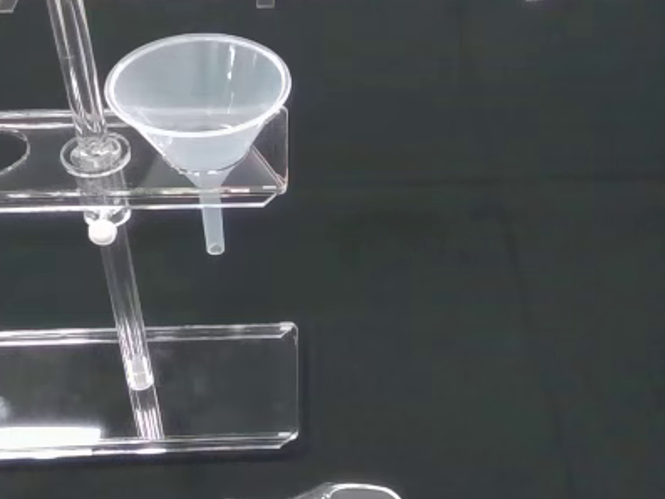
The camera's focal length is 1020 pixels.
Which has the larger distance to the camera, point (548,468) or the funnel @ (198,101)?
=> Point (548,468), it's more distant.
Which has the larger distance to the camera, point (270,89) or point (231,359)?
=> Point (231,359), it's more distant.
Which has the larger distance to the camera, point (593,30) or point (610,243)?
=> Point (593,30), it's more distant.
Camera-to-point (585,113) range?
=> I'd estimate 88.2 cm.
